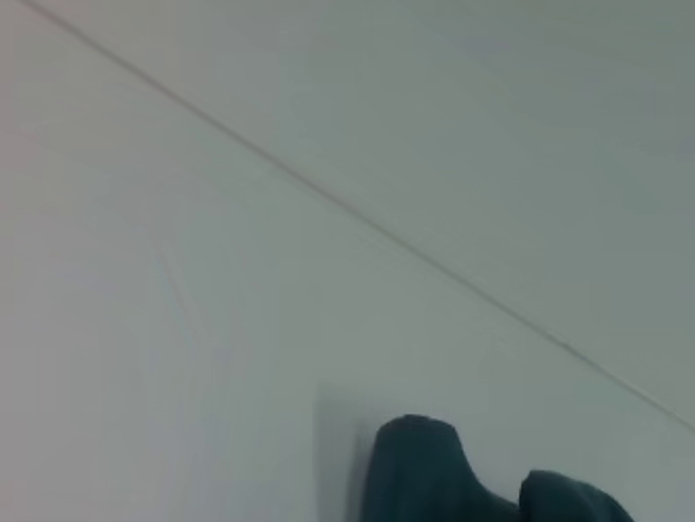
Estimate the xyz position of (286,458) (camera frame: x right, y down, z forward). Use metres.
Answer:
(-0.012, 0.040, 0.251)

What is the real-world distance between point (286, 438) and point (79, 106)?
3.42 inches

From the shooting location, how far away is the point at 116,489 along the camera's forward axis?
0.223 metres

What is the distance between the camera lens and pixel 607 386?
339mm

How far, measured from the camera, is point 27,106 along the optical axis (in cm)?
27.0

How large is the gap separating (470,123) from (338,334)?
122 mm

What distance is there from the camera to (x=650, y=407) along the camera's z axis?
34.5 centimetres

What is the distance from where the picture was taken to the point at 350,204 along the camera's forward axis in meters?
0.320

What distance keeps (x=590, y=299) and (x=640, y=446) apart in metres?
0.050

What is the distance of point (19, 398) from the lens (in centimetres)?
22.2

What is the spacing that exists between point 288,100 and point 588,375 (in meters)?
0.108

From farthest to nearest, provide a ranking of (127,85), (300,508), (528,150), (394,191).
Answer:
1. (528,150)
2. (394,191)
3. (127,85)
4. (300,508)

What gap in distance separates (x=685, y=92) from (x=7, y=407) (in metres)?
0.365

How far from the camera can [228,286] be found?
0.273 metres

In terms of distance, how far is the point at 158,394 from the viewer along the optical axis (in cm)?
24.2

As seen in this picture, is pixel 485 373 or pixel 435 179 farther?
pixel 435 179

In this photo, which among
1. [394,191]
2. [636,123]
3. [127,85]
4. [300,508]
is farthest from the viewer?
[636,123]

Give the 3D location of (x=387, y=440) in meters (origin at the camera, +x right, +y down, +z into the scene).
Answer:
(0.009, 0.038, 0.266)

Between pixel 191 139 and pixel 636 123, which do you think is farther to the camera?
pixel 636 123

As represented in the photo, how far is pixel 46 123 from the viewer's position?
0.270 m

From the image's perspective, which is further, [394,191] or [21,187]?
[394,191]

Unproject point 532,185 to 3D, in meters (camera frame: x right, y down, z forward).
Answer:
(0.056, -0.023, 0.384)

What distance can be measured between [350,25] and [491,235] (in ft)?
0.254
